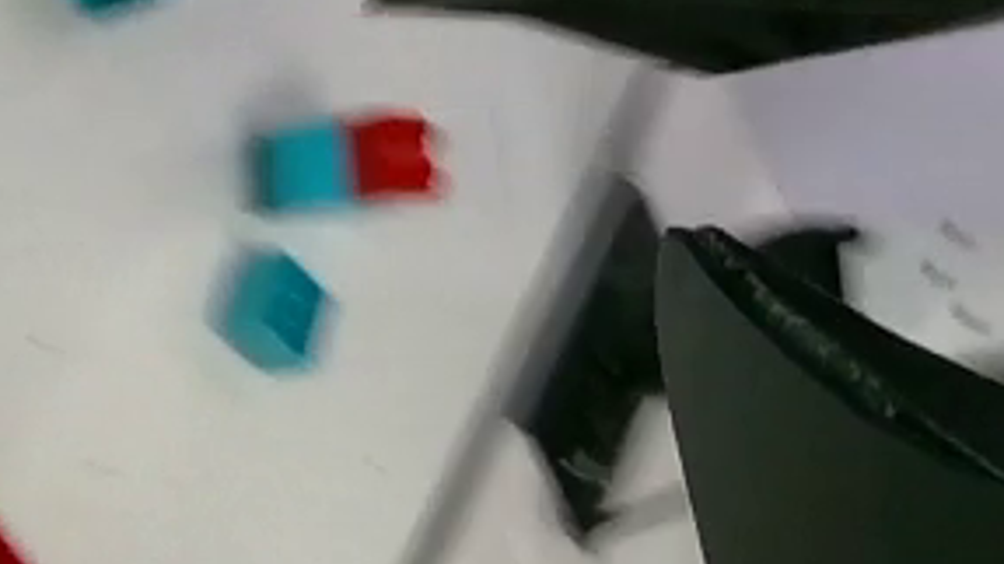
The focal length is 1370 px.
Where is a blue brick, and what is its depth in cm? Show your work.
Pixel: (274, 310)
Opposite edges: (256, 362), (296, 261)
Size in the image = √((296 − 256)² + (362 − 261)²) = 109 px
Physical size ≈ 3.8 cm
Depth = focal length × physical size ÷ size in the image = 1370 × 3.8 ÷ 109 = 47.8 cm
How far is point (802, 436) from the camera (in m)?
0.105
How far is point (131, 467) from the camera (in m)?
0.433
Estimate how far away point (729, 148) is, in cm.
91.2
